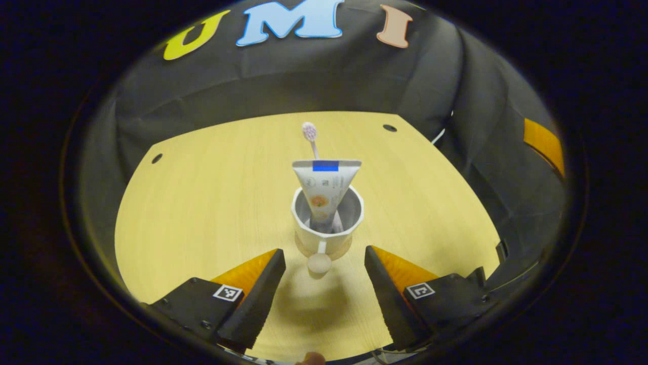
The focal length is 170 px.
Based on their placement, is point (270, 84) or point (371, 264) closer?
point (371, 264)

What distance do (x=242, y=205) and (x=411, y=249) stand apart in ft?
1.18

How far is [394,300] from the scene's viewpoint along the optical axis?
2.64 inches

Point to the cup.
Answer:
(328, 223)

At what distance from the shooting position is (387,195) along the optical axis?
0.35m

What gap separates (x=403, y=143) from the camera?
509 millimetres

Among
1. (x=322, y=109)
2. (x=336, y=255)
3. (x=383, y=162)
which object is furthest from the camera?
(x=322, y=109)

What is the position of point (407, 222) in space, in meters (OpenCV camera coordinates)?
(0.180, 0.089, 0.308)

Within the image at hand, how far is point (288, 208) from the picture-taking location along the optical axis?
12.17 inches

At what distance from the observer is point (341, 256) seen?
255 millimetres

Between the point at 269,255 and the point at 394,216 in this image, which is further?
the point at 394,216

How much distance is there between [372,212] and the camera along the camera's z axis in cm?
32.2

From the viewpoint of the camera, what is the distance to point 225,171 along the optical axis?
1.174 ft

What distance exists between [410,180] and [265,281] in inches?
16.59

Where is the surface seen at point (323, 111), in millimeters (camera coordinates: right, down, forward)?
(0, -347, 602)

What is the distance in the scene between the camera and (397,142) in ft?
1.66

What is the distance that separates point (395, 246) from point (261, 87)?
0.64 m

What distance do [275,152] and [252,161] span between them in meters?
0.07
